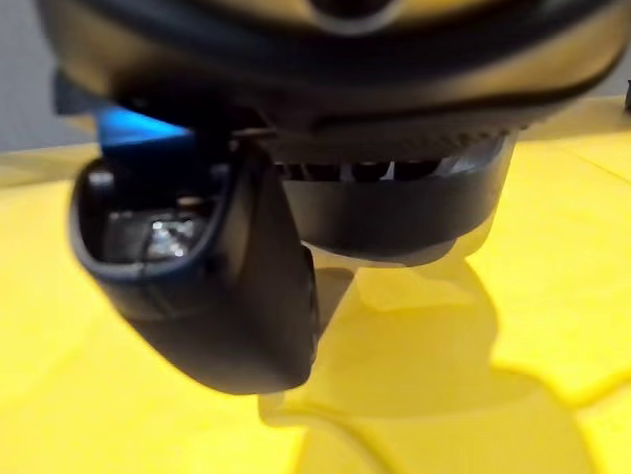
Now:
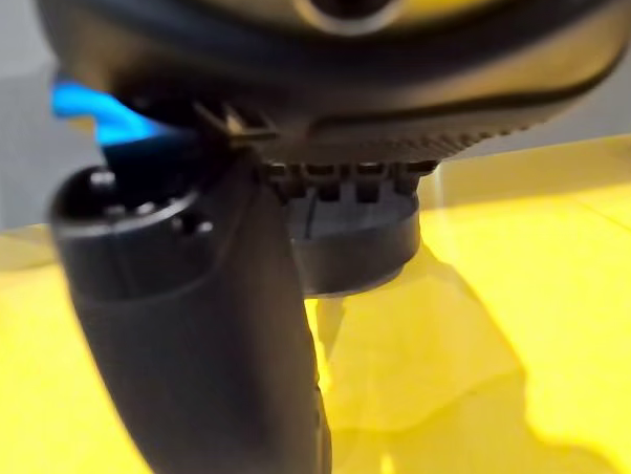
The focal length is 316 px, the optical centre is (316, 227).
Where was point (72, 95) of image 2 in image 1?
moved
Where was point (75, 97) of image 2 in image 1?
moved
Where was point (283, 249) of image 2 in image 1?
on the gripper
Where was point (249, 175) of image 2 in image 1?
on the gripper
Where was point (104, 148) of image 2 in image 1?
on the gripper
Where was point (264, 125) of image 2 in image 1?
on the gripper
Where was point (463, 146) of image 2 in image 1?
on the gripper
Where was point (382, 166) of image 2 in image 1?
on the gripper
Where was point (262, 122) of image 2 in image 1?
on the gripper
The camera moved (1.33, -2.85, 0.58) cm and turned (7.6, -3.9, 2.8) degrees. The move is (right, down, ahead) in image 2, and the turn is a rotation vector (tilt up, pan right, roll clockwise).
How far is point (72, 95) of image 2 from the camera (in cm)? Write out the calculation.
Same point in image 1: it moved, so can't triangulate
Depth by eye ≈ 5.6 cm
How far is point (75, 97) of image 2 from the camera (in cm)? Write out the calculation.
Same point in image 1: it moved, so can't triangulate
Depth by eye ≈ 5.6 cm
